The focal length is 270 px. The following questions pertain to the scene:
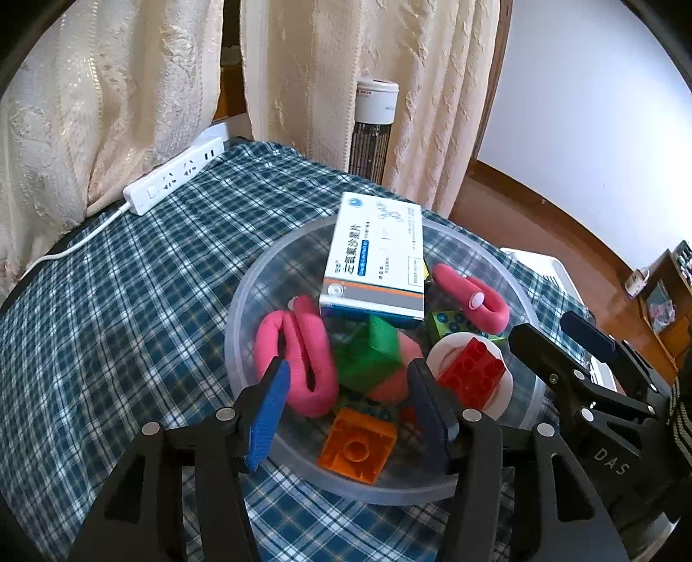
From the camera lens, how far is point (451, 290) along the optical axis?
7.01 inches

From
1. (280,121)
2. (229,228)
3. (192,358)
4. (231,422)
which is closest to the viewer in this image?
(231,422)

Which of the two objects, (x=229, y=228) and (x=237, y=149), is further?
(x=237, y=149)

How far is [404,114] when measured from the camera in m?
0.647

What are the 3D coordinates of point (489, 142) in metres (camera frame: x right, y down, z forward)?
(1.276, -1.345, 1.853)

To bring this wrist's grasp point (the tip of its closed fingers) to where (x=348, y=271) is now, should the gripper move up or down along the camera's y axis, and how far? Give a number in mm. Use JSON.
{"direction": "up", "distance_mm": 48}

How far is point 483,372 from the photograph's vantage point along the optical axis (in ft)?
0.437

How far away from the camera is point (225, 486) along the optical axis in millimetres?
45

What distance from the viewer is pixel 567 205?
164.9 centimetres

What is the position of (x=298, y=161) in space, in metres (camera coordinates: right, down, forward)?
(-0.074, -0.198, 0.364)

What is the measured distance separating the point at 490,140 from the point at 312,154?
7.150ft

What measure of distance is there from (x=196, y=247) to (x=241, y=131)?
0.350m

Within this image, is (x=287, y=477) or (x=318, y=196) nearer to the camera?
(x=287, y=477)

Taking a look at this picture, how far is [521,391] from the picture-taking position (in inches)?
6.31

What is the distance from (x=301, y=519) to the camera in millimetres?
111

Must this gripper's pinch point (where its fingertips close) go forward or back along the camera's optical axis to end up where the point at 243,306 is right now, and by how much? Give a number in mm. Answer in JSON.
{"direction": "forward", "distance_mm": 32}

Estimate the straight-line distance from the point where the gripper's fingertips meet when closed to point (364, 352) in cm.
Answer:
1.0

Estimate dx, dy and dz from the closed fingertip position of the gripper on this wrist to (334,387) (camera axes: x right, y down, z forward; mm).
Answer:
(-6, 16, 7)

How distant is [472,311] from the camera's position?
0.168 m

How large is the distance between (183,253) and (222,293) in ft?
0.259

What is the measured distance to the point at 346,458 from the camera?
4.48 inches

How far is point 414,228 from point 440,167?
3.584ft

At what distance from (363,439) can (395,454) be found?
0.043 metres

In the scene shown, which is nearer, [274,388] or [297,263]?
[274,388]

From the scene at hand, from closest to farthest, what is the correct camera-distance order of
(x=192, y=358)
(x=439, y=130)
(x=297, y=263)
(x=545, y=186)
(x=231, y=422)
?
(x=231, y=422)
(x=192, y=358)
(x=297, y=263)
(x=439, y=130)
(x=545, y=186)

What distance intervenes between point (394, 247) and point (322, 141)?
409 mm

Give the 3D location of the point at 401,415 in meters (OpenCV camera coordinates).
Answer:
(0.034, 0.075, 0.150)
